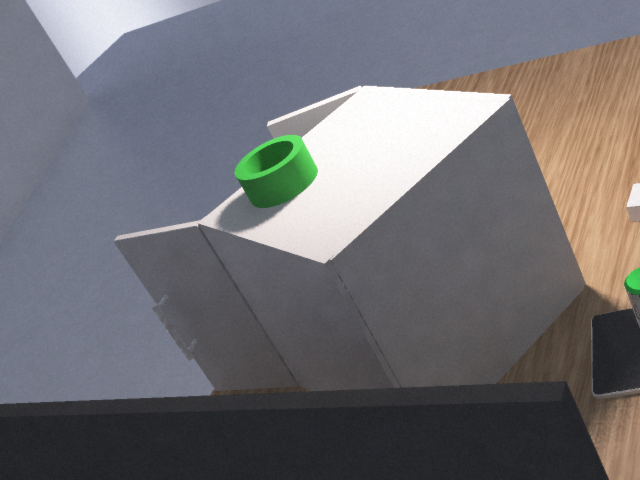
Query: Looking at this photo, what's the depth of pixel x=401, y=136?
1: 4.2 feet
2: 9.0 feet
Result: 1
Query: Looking at this photo, what's the depth of pixel x=375, y=136?
1: 16.2 feet
2: 8.4 feet
3: 4.3 feet
Result: 3
Query: Looking at this photo, what's the depth of pixel x=7, y=241?
1: 26.8 feet
2: 9.3 feet
3: 15.7 feet
Result: 3
Query: Looking at this photo, what's the depth of pixel x=24, y=188?
1: 17.1 feet
2: 34.0 feet
3: 8.6 feet
Result: 1
Query: Looking at this photo, what's the depth of pixel x=432, y=109?
1: 9.1 feet
2: 0.9 feet
3: 4.3 feet
4: 2.0 feet
Result: 3
Query: Looking at this photo, what's the depth of pixel x=449, y=243?
1: 8.6 feet
2: 4.0 feet
3: 1.8 feet
Result: 2
Query: Does pixel x=474, y=80 lie beyond 3.5 feet of the camera?
1: No
2: Yes
Result: 2
